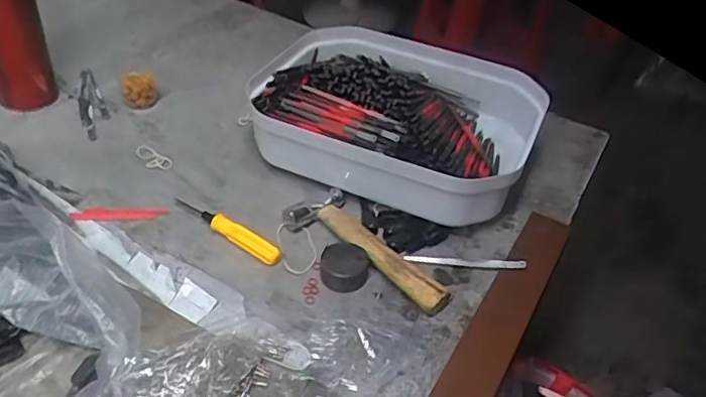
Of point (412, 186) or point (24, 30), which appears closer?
point (412, 186)

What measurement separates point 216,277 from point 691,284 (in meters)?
1.320

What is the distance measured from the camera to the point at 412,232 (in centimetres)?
51.8

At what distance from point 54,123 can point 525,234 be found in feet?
1.615

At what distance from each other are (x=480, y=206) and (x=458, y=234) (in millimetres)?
37

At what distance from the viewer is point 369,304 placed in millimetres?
465

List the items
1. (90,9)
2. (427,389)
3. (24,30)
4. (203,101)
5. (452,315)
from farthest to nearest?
(90,9) → (203,101) → (24,30) → (452,315) → (427,389)

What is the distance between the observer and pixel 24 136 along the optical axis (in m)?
0.590

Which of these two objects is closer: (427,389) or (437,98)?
(427,389)

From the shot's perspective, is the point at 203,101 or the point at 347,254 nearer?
the point at 347,254

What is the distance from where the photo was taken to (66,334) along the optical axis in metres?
0.400

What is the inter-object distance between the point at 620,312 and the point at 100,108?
3.935ft

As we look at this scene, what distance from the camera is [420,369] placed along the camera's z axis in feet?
1.371

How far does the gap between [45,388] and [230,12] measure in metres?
0.632

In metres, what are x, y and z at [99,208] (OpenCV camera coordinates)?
(-0.231, 0.009, 0.531)

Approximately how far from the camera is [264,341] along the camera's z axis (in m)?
0.424

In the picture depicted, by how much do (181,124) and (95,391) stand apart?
343mm

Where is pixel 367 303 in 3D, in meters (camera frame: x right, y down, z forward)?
(0.012, 0.084, 0.465)

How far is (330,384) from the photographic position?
16.00 inches

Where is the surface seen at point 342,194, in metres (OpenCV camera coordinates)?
(-0.010, -0.003, 0.547)

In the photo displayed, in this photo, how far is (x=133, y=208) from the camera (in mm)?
533

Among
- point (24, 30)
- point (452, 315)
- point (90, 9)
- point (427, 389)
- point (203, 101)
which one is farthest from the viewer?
point (90, 9)

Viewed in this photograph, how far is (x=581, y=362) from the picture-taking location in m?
1.196
